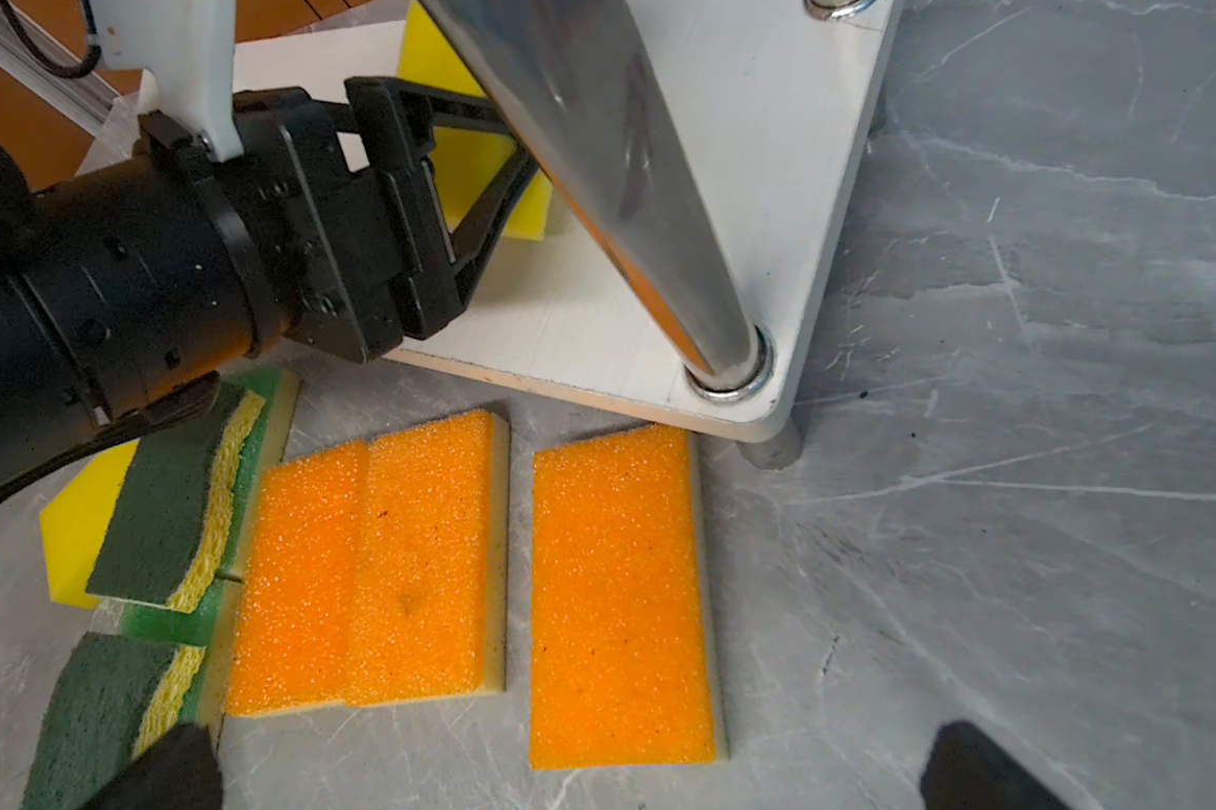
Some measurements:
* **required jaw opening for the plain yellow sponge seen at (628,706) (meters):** 0.07
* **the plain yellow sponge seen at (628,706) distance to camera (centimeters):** 25
